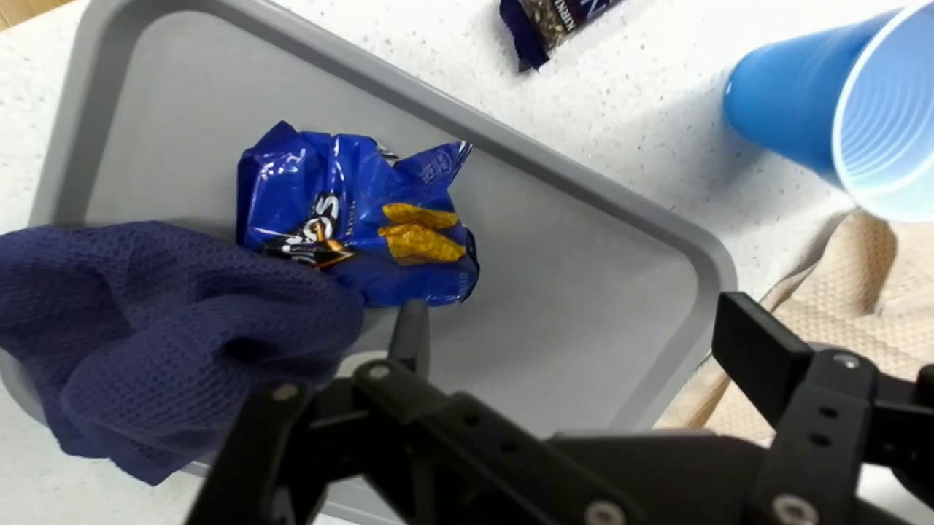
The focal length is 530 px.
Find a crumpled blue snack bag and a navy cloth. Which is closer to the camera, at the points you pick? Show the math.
Crumpled blue snack bag: at (327, 205), depth ≈ 26.9 cm
Navy cloth: at (168, 327), depth ≈ 23.6 cm
Depths: 23.6 < 26.9
Closer to the camera: navy cloth
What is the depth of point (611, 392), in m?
0.39
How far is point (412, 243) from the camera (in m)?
0.27
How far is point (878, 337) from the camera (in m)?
0.39
